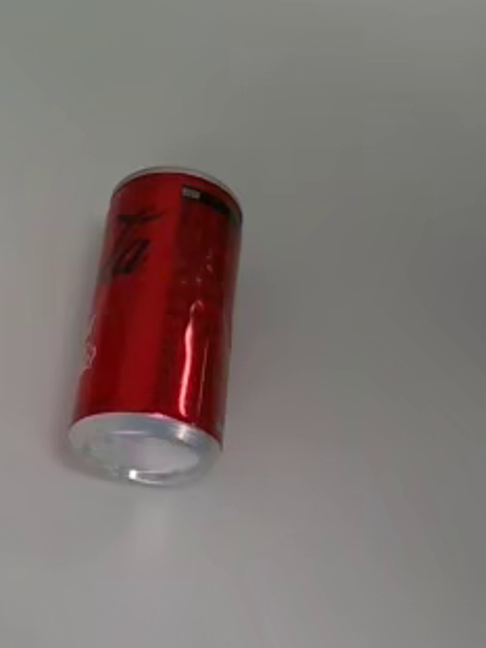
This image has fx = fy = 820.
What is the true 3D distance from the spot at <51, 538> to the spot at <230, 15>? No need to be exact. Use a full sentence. The spot at <51, 538> and the spot at <230, 15> are 27 centimetres apart.
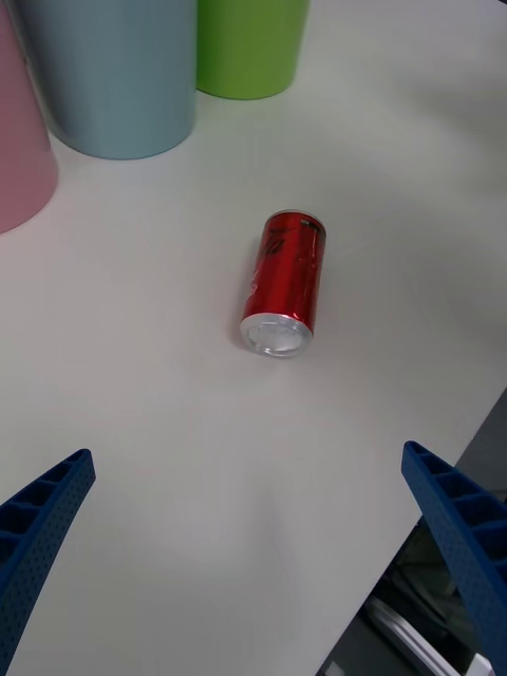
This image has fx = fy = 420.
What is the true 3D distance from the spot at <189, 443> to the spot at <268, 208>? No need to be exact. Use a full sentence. The spot at <189, 443> and the spot at <268, 208> are 23 centimetres apart.
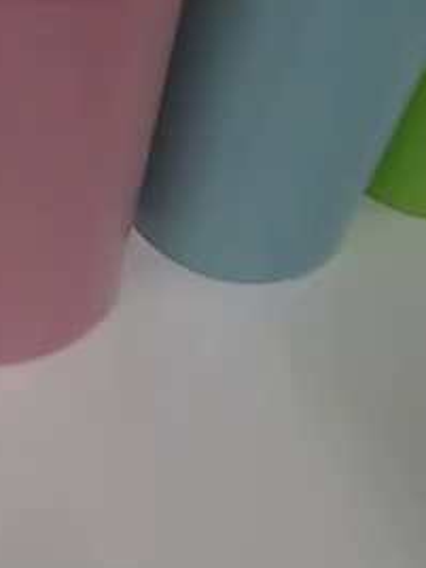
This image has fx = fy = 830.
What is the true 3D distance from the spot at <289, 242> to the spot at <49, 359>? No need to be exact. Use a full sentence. The spot at <289, 242> and the spot at <49, 359> are 15 centimetres apart.
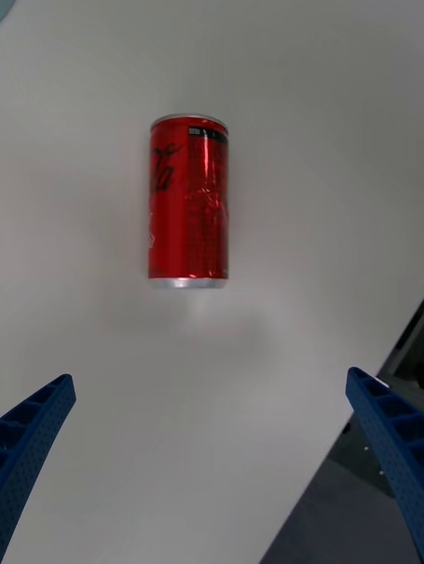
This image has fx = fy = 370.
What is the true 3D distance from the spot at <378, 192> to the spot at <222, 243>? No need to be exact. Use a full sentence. The spot at <378, 192> and the spot at <222, 243> are 13 centimetres apart.
